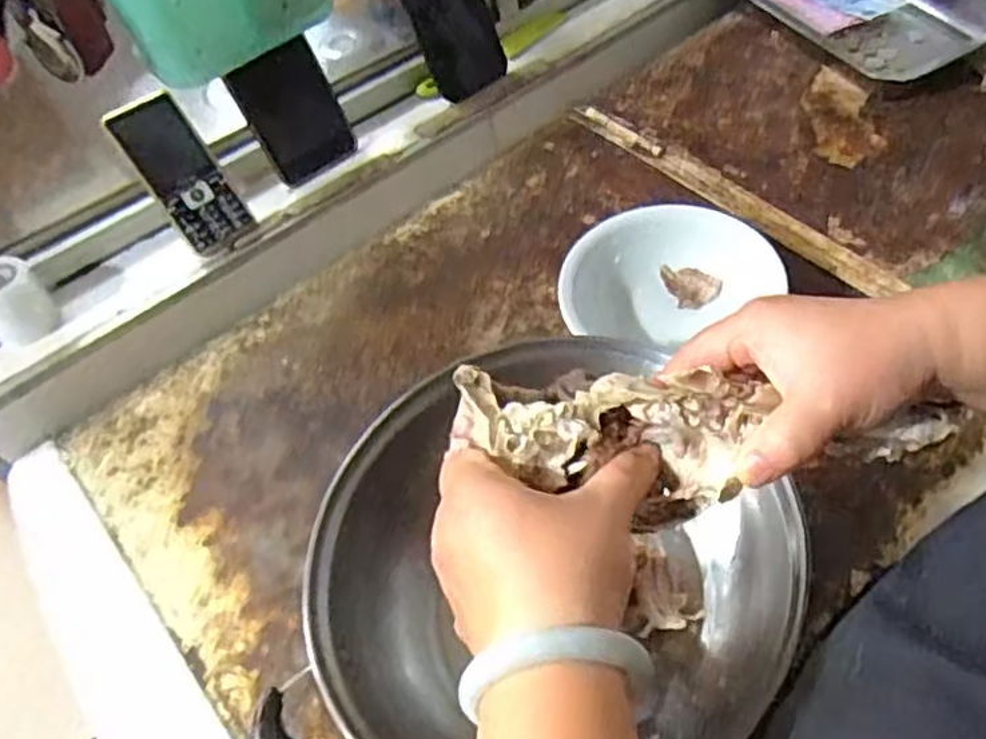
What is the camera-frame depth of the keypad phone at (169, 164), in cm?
66.2
